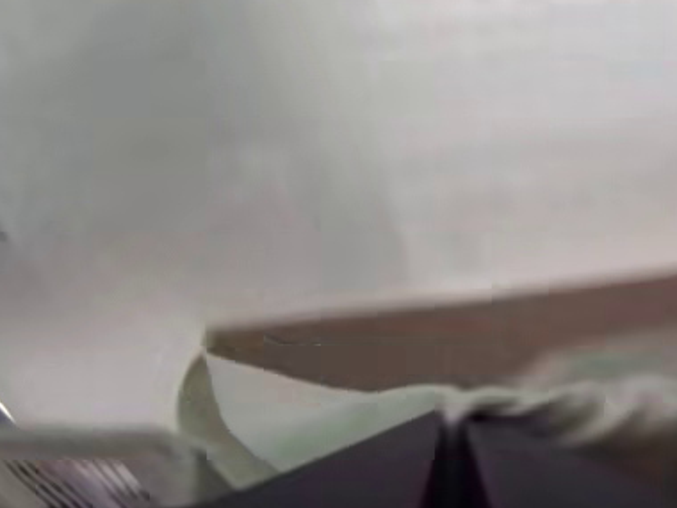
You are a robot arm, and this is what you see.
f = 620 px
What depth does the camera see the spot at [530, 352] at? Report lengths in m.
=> Somewhere near 0.517m.
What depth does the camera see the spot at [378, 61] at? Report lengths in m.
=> Somewhere near 0.470m.
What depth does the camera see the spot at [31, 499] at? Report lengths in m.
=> Somewhere near 0.670m.
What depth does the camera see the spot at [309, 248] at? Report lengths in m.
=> Somewhere near 0.601m.
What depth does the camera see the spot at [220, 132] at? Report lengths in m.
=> Somewhere near 0.511m.
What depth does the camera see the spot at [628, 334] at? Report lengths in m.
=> Somewhere near 0.504m.
